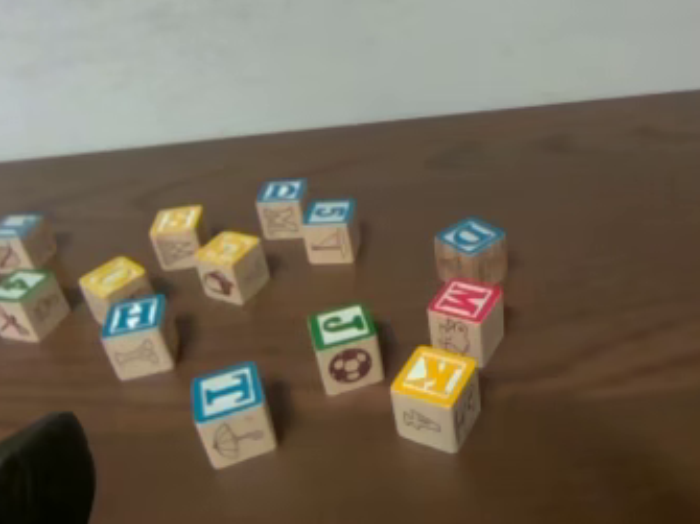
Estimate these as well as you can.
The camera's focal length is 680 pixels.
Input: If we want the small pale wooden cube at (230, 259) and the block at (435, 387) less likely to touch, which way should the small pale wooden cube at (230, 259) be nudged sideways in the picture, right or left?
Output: left
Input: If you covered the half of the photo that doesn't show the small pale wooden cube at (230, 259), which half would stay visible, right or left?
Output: left
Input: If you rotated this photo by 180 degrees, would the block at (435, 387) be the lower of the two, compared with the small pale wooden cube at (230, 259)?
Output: no
